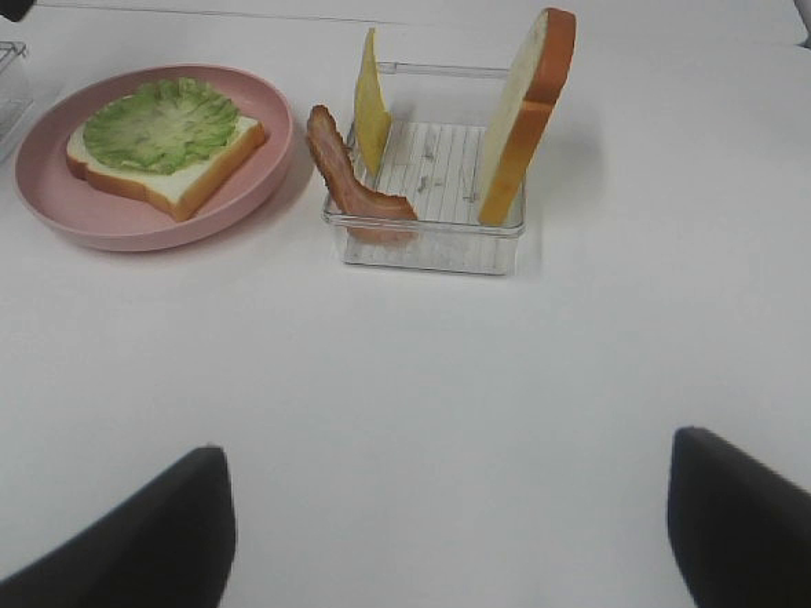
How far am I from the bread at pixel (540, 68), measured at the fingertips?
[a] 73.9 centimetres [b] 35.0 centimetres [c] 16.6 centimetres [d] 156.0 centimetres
[b]
